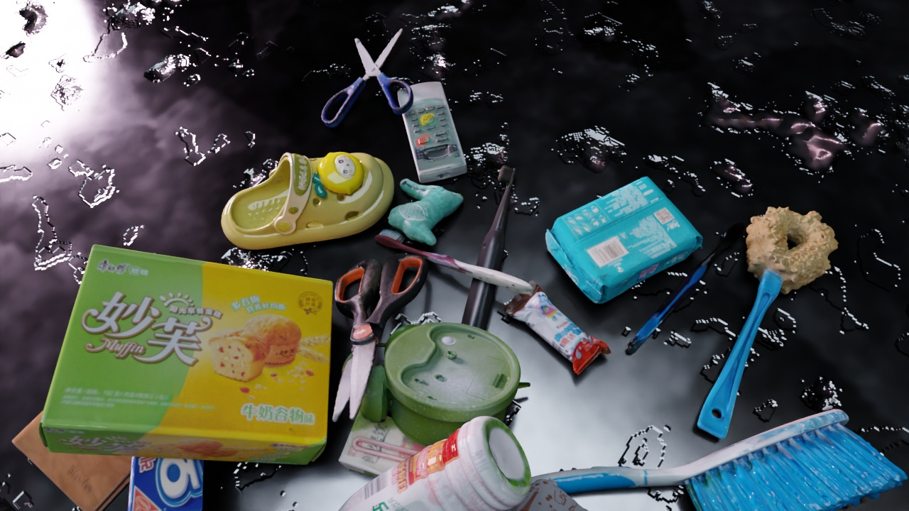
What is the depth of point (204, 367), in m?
0.52
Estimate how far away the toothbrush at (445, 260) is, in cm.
65.3
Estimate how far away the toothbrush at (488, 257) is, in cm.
67.0
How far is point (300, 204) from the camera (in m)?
0.65
